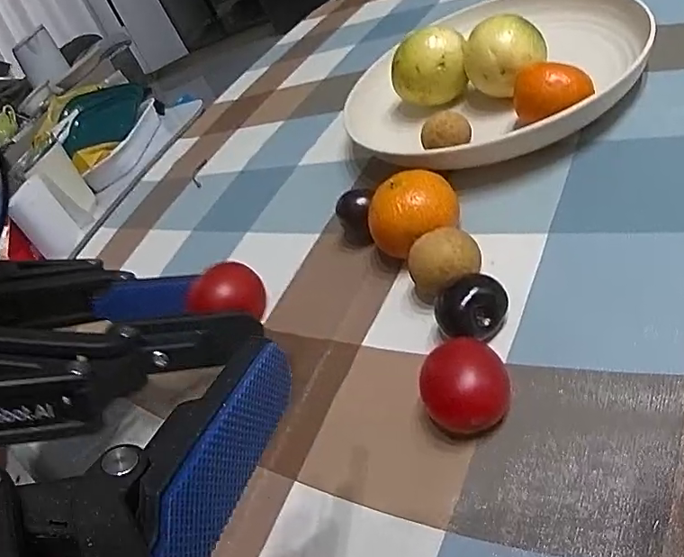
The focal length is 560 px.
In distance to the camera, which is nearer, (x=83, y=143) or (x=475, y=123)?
(x=475, y=123)

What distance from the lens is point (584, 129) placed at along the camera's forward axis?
25.3cm

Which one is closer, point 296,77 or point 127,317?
point 127,317

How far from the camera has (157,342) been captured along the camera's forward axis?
0.574ft

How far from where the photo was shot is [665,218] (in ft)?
0.627

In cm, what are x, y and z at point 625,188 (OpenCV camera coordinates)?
(12.1, -3.7, 21.3)

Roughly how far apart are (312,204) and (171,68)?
11.159ft

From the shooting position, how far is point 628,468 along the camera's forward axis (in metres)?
0.142

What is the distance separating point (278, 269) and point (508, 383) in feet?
0.538

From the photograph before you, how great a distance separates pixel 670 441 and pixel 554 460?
0.118ft

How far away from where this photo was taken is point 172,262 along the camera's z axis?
0.375m

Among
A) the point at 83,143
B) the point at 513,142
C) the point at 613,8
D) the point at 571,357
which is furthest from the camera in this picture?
the point at 83,143

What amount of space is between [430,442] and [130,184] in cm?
80.0

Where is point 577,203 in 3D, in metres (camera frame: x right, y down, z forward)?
(0.102, -0.032, 0.223)

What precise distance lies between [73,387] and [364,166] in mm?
235

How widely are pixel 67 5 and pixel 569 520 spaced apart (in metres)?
3.960

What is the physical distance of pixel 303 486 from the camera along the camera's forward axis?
0.201 meters

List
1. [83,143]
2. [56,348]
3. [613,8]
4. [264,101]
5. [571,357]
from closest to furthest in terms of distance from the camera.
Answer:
[56,348], [571,357], [613,8], [264,101], [83,143]

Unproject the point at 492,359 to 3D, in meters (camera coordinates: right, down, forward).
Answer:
(0.047, 0.026, 0.170)

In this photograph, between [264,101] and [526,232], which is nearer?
[526,232]

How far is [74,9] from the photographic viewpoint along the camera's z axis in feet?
10.210

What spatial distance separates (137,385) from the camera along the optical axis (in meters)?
0.168

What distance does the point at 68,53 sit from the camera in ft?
6.238
